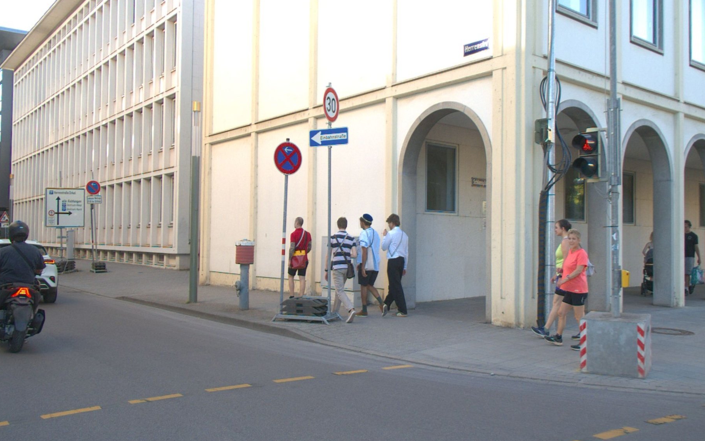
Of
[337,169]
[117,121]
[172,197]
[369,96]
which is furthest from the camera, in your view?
[117,121]

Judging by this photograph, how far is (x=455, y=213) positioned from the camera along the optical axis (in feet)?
46.8

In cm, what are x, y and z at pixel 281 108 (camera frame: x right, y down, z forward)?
(-184, -274, 1624)

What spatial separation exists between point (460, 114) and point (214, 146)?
885 cm

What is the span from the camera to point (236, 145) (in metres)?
18.2

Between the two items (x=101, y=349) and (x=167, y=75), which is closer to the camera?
(x=101, y=349)

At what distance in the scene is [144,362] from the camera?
774 cm

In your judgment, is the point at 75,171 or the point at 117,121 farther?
the point at 75,171

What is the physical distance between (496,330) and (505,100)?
365cm

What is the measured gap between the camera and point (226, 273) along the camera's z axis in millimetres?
18493

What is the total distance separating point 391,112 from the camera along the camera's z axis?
503 inches

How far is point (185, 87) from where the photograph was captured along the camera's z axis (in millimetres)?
26286

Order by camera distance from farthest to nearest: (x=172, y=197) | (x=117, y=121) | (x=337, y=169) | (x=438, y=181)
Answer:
(x=117, y=121)
(x=172, y=197)
(x=438, y=181)
(x=337, y=169)

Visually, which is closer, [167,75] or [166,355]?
[166,355]

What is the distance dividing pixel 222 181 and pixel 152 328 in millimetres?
8182

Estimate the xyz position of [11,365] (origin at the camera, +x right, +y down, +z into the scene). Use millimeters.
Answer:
(-4131, 1666, 7657)

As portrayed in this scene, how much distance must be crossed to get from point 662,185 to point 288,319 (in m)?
8.70

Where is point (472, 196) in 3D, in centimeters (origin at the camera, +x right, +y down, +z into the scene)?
(279, -54, 1459)

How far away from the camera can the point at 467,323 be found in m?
10.6

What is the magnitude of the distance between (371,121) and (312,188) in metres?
2.35

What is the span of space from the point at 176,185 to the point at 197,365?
1969cm

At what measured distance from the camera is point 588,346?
744cm

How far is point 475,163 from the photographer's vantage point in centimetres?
1468
